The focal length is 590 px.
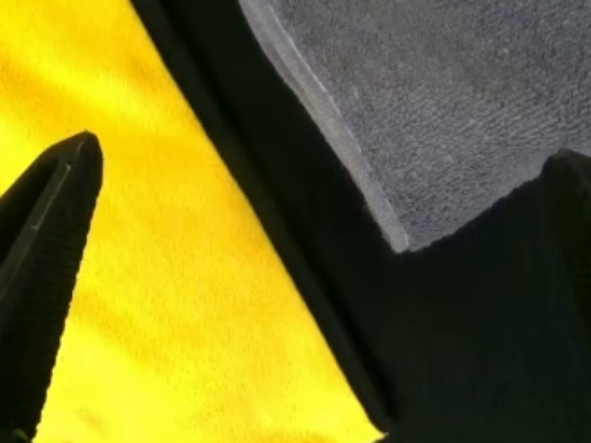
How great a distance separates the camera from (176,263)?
20.9 centimetres

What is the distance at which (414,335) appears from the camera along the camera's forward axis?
22.2 cm

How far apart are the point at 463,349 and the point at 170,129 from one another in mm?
136

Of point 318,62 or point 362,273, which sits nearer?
point 318,62

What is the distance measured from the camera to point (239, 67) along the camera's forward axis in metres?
0.20

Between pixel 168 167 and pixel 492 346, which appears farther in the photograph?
pixel 492 346

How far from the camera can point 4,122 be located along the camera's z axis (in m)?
0.19

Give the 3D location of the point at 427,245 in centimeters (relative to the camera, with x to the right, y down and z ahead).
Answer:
(4.7, 0.8, 21.4)

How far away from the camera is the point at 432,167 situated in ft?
0.68

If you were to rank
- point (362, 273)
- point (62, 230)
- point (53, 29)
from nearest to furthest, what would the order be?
point (62, 230), point (53, 29), point (362, 273)

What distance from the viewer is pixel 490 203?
0.691 feet

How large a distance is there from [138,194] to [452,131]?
11.1cm

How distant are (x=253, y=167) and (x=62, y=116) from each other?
0.07 m

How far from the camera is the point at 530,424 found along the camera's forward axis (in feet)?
0.77

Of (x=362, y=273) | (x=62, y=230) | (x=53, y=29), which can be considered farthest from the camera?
(x=362, y=273)

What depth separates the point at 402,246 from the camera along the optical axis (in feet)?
0.70

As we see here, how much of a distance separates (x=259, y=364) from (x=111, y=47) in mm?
124

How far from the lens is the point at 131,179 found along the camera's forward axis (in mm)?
201

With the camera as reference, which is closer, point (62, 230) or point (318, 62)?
point (62, 230)

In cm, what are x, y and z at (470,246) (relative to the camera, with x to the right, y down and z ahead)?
(6.3, 0.9, 21.5)

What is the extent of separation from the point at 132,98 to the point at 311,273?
87 millimetres

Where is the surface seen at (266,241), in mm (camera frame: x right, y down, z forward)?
(-11, 7, 208)

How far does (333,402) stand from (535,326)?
81mm
